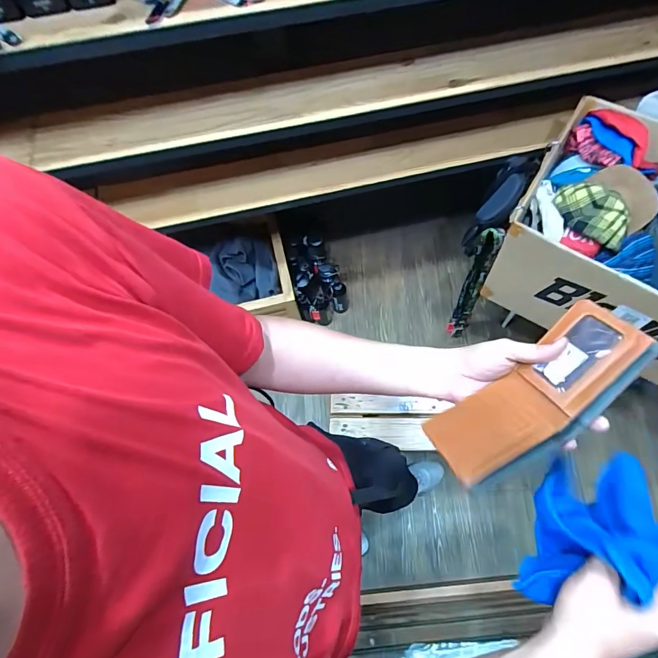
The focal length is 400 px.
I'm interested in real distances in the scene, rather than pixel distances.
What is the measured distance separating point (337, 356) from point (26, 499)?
32.0 centimetres

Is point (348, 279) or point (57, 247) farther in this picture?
point (348, 279)

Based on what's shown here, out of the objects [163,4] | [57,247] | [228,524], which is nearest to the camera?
[57,247]

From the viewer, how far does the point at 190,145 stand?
999mm

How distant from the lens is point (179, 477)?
0.230 m

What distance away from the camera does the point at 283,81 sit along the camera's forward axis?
1.051 meters

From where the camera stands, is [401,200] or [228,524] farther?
[401,200]

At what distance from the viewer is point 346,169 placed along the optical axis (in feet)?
3.971

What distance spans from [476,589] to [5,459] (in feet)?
4.445

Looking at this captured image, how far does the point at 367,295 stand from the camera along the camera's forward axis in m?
1.732

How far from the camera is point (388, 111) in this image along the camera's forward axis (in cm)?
98.9

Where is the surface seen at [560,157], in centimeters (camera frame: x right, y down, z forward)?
(62.8, -45.7, 104.6)

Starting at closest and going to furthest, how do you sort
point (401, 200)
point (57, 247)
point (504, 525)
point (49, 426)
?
1. point (49, 426)
2. point (57, 247)
3. point (504, 525)
4. point (401, 200)

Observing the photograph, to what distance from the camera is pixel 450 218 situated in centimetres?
177.1

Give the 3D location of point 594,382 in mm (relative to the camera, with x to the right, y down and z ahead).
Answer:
(249, 50, 345)

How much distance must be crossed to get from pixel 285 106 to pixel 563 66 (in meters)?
0.696

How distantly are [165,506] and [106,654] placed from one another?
6.3 cm

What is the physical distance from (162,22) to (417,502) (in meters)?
1.432

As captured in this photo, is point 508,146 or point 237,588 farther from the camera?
point 508,146

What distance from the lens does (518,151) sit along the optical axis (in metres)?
1.184

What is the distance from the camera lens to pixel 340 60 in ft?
3.395

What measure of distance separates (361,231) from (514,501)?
4.231 ft

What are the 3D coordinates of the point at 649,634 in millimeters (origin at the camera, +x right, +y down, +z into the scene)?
(236, 225, 253)
